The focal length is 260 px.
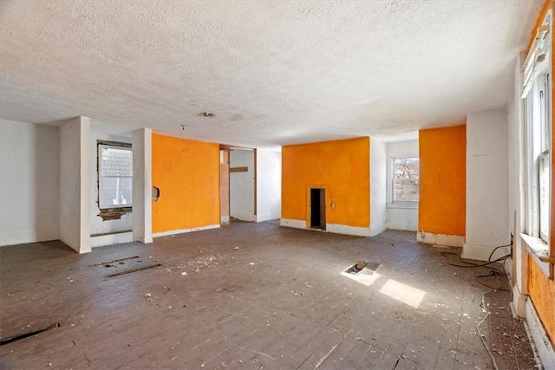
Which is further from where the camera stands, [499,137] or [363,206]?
[363,206]

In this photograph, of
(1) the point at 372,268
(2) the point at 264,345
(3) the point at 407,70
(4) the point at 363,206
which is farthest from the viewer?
(4) the point at 363,206

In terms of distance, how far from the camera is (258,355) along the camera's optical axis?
193 cm

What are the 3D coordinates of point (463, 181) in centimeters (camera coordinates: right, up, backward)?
(390, 7, -536)

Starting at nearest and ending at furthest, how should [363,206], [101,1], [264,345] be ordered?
[101,1]
[264,345]
[363,206]

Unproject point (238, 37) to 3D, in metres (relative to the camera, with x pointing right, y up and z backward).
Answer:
(-0.32, 1.22, -2.11)

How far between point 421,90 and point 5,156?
7.77 meters

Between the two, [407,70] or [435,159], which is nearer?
[407,70]

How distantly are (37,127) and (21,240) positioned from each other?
2446mm

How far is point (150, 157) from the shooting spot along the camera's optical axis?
5.75m

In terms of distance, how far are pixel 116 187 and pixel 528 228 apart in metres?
7.77

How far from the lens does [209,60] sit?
8.19 ft

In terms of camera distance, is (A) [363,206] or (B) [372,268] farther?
(A) [363,206]

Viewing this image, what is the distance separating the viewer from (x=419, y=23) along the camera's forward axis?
1.93 metres

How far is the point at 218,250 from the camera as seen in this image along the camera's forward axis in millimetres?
5027

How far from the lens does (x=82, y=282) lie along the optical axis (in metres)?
3.39

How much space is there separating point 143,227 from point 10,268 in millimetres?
2149

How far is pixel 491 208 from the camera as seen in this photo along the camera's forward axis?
14.4 ft

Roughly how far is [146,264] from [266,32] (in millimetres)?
3859

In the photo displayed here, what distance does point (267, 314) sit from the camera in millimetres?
2559

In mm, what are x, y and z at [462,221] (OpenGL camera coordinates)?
(3903, -768, -5387)

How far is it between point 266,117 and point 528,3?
349 centimetres

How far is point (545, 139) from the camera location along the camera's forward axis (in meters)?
2.18
